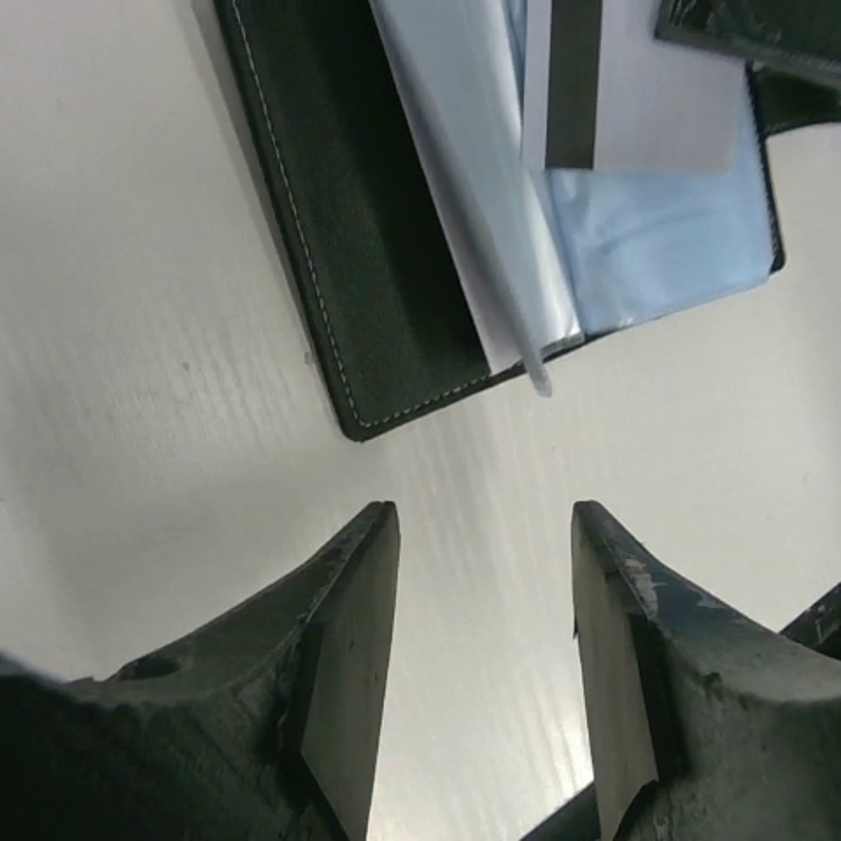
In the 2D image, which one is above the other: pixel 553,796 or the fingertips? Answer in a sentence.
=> In the 2D image, the fingertips are above pixel 553,796.
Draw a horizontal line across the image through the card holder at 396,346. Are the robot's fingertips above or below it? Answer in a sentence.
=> The robot's fingertips appear below the card holder at 396,346 in the image.
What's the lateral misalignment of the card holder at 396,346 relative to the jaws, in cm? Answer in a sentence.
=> Measured sideways from the fingers, the position of the card holder at 396,346 is 2.1 cm to the left.
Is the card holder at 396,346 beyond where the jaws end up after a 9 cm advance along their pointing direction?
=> No
